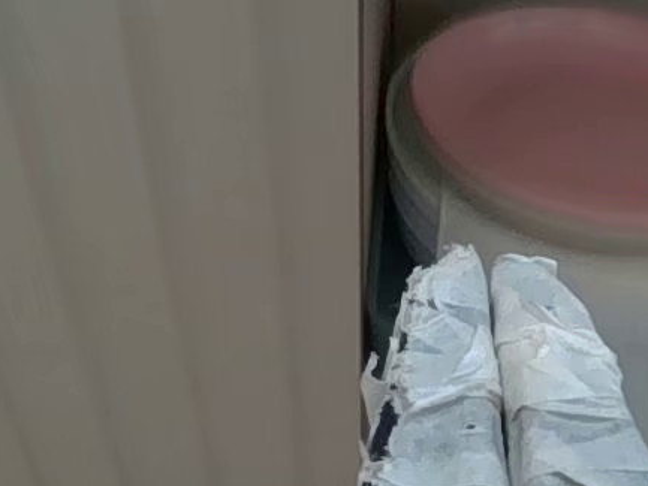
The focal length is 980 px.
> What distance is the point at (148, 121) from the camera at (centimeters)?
Around 33.9 centimeters.
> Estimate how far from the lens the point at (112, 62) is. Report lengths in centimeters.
Around 32.7 centimeters.
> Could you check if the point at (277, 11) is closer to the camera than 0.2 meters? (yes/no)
No.
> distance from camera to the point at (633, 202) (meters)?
Around 0.444 meters.
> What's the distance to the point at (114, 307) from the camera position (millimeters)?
Around 391 millimeters.
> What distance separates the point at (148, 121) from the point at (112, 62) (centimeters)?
Around 2.3 centimeters.
